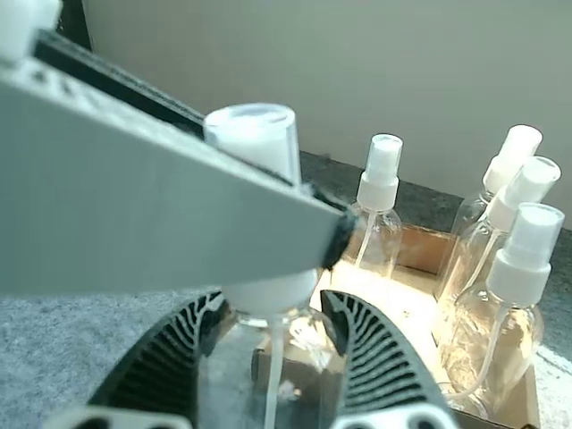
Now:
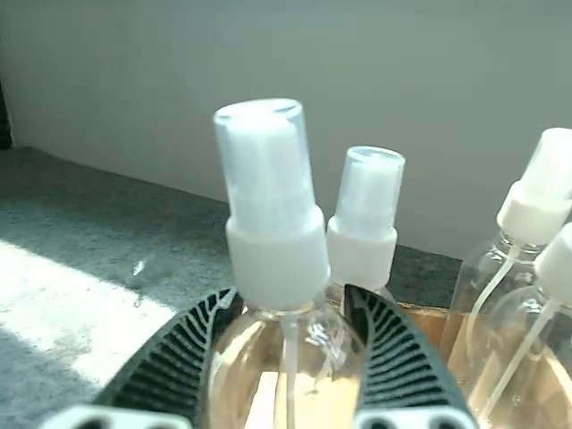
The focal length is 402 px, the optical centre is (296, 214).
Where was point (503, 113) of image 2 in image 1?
[510, 84]
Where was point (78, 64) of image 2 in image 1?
[158, 27]
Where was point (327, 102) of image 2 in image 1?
[368, 67]
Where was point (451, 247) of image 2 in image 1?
[462, 189]
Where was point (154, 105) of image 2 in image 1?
[222, 64]
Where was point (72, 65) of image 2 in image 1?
[153, 27]
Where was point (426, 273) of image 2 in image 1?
[439, 209]
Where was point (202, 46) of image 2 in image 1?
[265, 16]
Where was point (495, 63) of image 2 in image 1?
[506, 44]
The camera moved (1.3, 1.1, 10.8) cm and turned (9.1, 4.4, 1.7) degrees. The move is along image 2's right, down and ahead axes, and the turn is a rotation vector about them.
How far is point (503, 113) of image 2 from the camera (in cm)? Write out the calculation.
Match in image 1: (510, 84)
Lens distortion: small
Without the rotation = (510, 84) rotated by (-9.1, -4.4, -1.7) degrees = (462, 150)
Disparity in x = 462 - 503 = -41 px
Pixels from centre = 462 - 296 = 166 px
Depth = (focal length × move right - pixels from centre × move ahead) / disparity = (402 × 1.3 - 166 × 10.8) / (-41) = (522.6 - 1792.8) / (-41) = -1270.2 / (-41) = 31.0 cm
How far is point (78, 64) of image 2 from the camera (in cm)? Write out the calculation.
Match in image 1: (158, 27)
Lens distortion: small
Without the rotation = (158, 27) rotated by (-9.1, -4.4, -1.7) degrees = (127, 100)
Disparity in x = 127 - 78 = 49 px
Pixels from centre = 127 - 296 = -169 px
Depth = (focal length × move right - pixels from centre × move ahead) / disparity = (402 × 1.3 - (-169) × 10.8) / 49 = (522.6 - (-1825.2)) / 49 = 2347.8 / 49 = 47.9 cm
